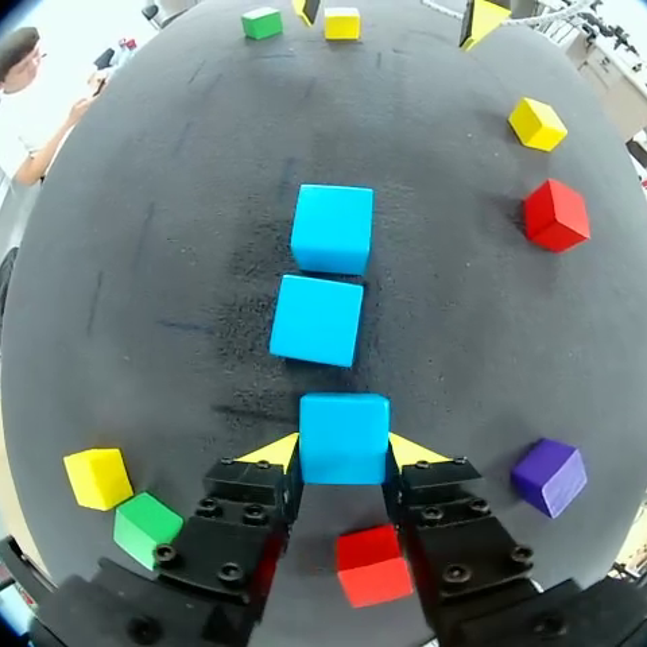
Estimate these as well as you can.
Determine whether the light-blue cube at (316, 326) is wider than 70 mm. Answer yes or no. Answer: no
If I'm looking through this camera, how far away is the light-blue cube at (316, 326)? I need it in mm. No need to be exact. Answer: 101 mm
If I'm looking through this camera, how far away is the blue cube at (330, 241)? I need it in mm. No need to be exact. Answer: 104 mm
